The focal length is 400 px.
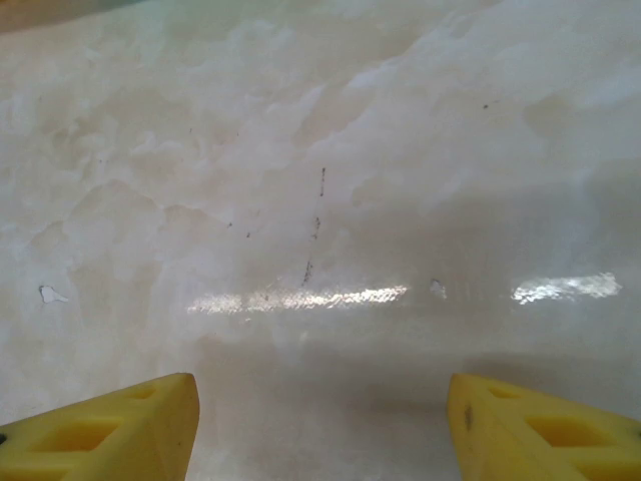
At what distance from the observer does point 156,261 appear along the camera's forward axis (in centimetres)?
14.7

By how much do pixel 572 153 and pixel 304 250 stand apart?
82 mm

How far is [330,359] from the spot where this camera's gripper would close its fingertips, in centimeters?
2.9

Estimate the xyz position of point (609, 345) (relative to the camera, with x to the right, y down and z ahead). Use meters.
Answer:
(0.074, 0.026, 0.100)

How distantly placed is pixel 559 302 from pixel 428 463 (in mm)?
58

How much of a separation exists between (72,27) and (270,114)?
111mm

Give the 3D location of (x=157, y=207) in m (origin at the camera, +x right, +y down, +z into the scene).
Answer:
(-0.062, -0.014, 0.149)

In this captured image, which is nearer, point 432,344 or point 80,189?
point 432,344

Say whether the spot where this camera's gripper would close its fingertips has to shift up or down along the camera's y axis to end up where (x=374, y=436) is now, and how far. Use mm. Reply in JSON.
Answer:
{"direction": "down", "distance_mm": 21}

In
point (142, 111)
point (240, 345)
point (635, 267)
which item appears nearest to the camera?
point (635, 267)

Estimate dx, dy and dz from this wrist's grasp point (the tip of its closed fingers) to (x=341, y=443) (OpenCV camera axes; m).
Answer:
(0.006, 0.025, 0.026)

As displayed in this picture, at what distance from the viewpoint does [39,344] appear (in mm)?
161

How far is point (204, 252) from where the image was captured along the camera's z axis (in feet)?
0.461

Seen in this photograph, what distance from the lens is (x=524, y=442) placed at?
6.2 centimetres

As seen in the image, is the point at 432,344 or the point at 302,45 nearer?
the point at 432,344

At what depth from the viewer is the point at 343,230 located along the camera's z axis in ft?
0.411

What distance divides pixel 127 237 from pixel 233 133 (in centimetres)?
5.8

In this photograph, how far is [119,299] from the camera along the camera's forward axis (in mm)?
150

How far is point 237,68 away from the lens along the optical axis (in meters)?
0.144

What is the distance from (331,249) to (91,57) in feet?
0.449

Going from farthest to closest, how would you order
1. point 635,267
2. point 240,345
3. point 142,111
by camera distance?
point 142,111 > point 240,345 > point 635,267

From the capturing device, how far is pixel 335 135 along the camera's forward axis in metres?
0.129

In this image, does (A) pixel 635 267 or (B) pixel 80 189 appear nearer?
(A) pixel 635 267

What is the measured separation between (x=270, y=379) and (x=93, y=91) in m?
0.140

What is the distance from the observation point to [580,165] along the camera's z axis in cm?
10.6

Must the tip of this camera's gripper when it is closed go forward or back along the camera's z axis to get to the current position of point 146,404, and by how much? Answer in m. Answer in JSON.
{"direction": "back", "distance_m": 0.020}

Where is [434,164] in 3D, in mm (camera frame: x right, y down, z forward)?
(34, -24, 119)
